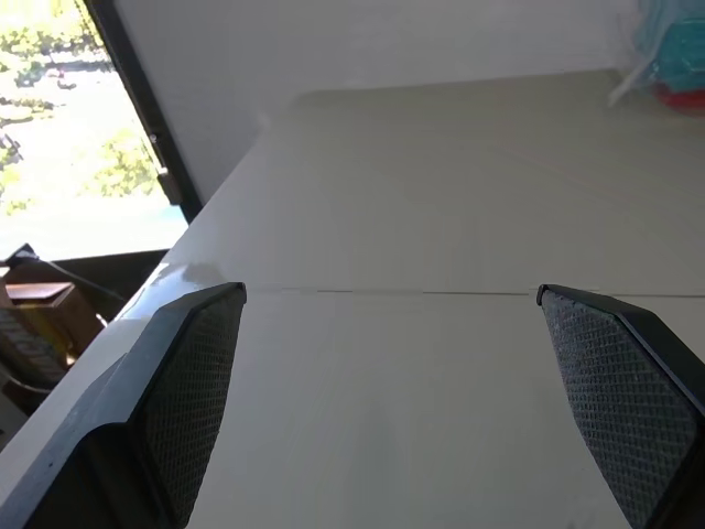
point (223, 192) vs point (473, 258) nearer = point (473, 258)
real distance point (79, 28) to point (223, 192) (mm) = 821
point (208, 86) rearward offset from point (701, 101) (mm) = 478
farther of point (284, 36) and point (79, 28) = point (79, 28)
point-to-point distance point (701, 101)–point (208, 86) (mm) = 813
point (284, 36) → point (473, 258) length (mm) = 681
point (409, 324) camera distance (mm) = 259
